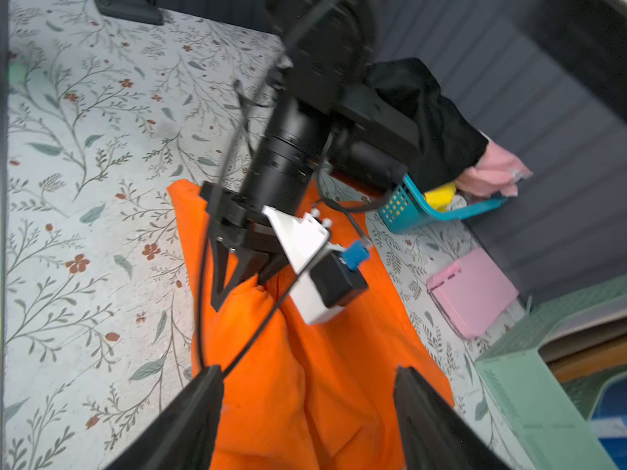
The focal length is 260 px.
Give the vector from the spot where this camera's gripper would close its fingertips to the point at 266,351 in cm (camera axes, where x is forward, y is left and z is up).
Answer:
(10.5, 3.6, -3.3)

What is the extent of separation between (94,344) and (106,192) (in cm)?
16.3

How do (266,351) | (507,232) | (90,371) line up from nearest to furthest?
1. (266,351)
2. (90,371)
3. (507,232)

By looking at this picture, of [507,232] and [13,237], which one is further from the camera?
[507,232]

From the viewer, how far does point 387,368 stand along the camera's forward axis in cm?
28.0

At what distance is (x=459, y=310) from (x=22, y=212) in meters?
0.556

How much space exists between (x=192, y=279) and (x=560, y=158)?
1.984ft

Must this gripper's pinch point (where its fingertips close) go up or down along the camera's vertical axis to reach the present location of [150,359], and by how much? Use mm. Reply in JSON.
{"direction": "down", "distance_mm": 62}

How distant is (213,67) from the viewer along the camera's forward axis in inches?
19.92

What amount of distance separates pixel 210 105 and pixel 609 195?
0.660m

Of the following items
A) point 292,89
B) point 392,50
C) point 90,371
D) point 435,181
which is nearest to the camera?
point 292,89

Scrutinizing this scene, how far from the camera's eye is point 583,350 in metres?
0.317

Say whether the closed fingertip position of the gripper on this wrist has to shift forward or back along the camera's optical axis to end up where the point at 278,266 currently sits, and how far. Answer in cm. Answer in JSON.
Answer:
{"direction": "forward", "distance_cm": 14.2}

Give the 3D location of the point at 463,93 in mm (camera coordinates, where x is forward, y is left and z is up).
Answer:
(569, -327, 289)

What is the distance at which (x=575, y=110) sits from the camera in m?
0.429

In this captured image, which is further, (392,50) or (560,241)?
(392,50)

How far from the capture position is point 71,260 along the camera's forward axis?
266 millimetres

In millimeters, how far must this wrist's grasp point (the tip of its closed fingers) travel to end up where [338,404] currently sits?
179

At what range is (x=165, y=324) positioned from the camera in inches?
10.68

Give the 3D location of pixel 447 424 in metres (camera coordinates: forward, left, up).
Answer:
(0.068, -0.034, -0.045)

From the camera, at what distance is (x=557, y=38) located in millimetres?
434

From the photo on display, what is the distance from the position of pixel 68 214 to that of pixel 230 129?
24.7 cm

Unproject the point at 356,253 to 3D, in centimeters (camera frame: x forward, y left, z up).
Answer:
(18.2, -2.9, -1.2)

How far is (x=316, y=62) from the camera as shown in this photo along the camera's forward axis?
16.1cm

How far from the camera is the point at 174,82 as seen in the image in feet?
1.459

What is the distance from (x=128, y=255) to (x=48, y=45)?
351 millimetres

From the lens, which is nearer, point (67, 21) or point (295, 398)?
point (295, 398)
